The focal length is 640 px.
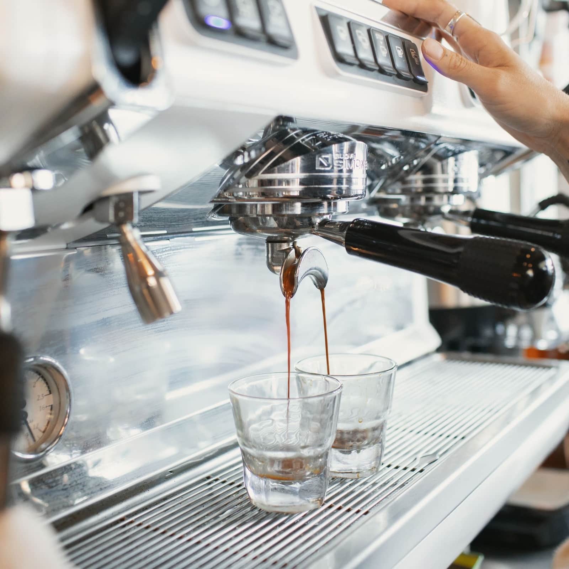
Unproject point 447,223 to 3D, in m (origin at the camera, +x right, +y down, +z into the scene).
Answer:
(0.28, -0.11, 1.11)

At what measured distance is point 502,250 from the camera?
364 millimetres

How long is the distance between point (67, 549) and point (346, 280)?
1.54 feet

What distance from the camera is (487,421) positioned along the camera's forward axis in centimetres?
66

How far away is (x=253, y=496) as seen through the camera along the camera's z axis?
468 millimetres

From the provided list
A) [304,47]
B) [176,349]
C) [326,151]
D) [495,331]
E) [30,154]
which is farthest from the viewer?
[495,331]

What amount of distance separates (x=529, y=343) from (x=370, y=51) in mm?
1055

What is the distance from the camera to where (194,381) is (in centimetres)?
58

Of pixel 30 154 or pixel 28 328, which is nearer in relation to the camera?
pixel 30 154

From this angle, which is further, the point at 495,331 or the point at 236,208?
the point at 495,331

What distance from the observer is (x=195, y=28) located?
298 millimetres

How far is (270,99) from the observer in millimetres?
345

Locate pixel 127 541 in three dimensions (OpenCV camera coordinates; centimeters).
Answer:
(-10, 17, 43)

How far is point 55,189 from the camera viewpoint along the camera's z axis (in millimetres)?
317

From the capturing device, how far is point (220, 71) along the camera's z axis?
12.4 inches

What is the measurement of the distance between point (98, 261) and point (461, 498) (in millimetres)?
345

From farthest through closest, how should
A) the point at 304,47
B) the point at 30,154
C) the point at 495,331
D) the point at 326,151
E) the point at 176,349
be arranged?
the point at 495,331
the point at 176,349
the point at 326,151
the point at 304,47
the point at 30,154

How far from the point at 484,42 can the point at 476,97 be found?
4 cm

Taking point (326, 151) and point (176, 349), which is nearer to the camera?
point (326, 151)

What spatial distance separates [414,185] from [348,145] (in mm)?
228

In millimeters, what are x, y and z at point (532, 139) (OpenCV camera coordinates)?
(253, -148, 653)

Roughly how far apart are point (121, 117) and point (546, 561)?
0.73 m

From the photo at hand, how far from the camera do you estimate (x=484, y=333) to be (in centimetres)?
130
